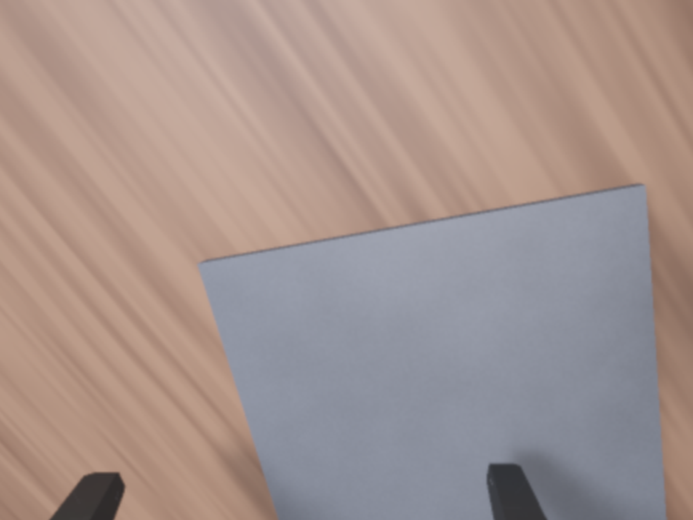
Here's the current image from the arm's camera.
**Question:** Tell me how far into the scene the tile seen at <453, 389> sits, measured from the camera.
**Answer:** 118 millimeters

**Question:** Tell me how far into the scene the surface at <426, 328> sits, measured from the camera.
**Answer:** 116 millimeters

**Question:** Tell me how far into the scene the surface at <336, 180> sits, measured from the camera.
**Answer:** 115 millimeters

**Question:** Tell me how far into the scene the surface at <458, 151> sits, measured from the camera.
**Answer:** 108 millimeters

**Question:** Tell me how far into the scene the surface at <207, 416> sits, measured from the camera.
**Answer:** 140 millimeters

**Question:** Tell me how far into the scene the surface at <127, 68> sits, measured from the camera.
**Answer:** 120 millimeters

